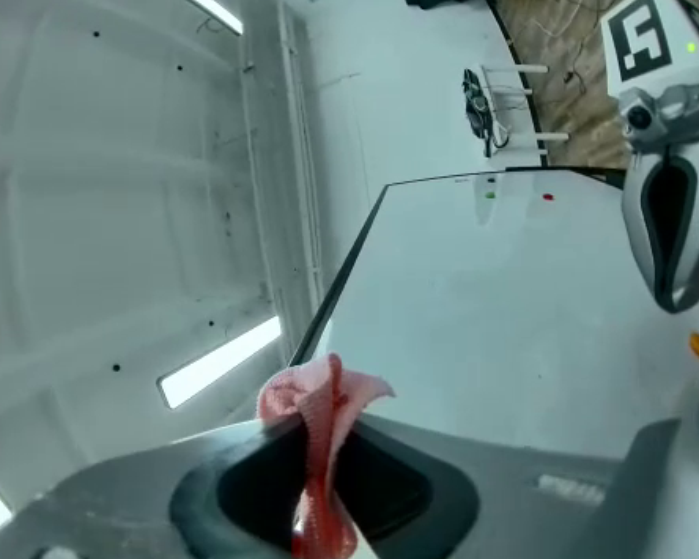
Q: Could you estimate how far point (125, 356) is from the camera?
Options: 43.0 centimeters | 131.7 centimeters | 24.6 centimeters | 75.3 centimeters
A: 131.7 centimeters
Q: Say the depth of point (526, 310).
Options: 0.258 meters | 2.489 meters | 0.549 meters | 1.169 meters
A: 0.258 meters
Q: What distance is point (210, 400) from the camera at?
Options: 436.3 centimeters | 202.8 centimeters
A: 202.8 centimeters
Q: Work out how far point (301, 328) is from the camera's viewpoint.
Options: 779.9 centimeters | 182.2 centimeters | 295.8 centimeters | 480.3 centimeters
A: 295.8 centimeters
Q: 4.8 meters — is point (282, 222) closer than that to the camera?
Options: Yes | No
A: Yes
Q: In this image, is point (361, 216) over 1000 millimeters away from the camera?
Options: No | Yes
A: Yes
